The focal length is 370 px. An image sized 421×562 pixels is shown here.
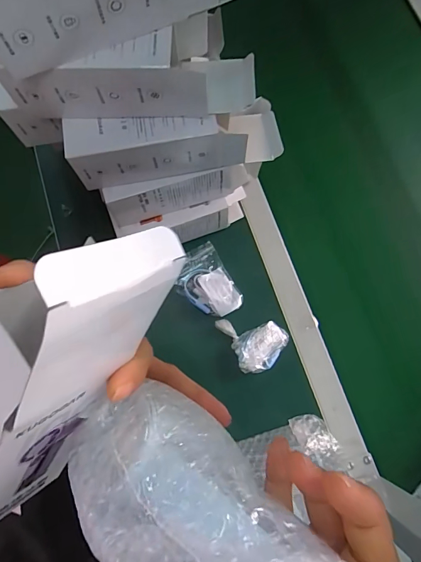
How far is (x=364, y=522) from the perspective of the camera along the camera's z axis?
142mm

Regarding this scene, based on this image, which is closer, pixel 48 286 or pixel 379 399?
pixel 48 286

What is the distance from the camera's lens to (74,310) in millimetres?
119

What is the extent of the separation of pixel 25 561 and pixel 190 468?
0.930 ft

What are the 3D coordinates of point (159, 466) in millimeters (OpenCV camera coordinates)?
(-22, 80, 160)

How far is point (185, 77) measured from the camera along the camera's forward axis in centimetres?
33.7

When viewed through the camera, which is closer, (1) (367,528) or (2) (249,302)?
(1) (367,528)

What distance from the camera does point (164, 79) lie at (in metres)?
0.340

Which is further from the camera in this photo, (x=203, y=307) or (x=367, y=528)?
(x=203, y=307)

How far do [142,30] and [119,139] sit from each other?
102 mm

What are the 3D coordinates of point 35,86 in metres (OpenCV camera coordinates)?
(-0.165, -0.184, 0.351)

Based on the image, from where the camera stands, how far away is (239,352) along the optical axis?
20.65 inches

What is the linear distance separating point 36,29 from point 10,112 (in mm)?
145

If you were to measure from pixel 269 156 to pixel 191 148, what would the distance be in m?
0.107

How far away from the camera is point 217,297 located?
54.8 centimetres

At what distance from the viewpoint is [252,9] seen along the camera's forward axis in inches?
32.44

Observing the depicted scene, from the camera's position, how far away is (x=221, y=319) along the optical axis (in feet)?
1.788

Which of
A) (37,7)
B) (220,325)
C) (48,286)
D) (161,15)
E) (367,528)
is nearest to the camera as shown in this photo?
(48,286)

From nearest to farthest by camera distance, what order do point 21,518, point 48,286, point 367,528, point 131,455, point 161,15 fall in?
point 48,286, point 367,528, point 131,455, point 161,15, point 21,518

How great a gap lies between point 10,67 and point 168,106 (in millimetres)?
141

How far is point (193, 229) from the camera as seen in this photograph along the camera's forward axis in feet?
1.833

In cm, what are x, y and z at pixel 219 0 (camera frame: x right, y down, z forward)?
(0.8, -25.1, 33.3)

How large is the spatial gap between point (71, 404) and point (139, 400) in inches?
1.33
